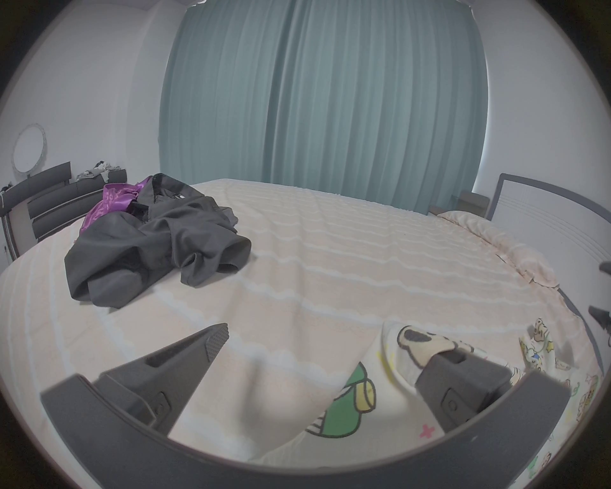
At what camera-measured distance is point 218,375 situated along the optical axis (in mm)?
103

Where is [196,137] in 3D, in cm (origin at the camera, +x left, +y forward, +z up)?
(111.8, 132.0, 110.6)

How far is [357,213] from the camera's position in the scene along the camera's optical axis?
61.0cm

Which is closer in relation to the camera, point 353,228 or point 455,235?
point 353,228

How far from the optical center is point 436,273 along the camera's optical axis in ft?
0.922

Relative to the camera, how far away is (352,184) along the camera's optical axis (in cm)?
120.8

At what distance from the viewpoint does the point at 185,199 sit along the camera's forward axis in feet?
0.895

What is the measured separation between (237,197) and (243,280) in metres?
0.497

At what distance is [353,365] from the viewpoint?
0.126m

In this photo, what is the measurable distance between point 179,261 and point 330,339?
21.7 centimetres

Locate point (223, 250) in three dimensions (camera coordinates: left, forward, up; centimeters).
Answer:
(10.6, 20.1, -0.8)

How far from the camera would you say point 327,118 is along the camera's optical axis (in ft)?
3.401

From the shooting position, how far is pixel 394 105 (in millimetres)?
882

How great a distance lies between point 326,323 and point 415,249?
0.339 meters

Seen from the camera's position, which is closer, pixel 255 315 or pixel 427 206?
pixel 255 315

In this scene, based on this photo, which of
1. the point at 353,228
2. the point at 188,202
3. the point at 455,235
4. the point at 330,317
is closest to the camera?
the point at 330,317

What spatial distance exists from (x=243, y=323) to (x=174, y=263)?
0.457 feet

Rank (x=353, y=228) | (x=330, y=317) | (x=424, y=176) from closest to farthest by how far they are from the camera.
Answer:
(x=330, y=317) → (x=353, y=228) → (x=424, y=176)

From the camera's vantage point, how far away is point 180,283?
0.188m

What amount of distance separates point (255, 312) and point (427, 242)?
51.6 cm

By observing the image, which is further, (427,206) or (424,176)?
(427,206)

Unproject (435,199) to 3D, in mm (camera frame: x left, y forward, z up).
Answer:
(-1123, 1156, 386)

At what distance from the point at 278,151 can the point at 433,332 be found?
1409 millimetres
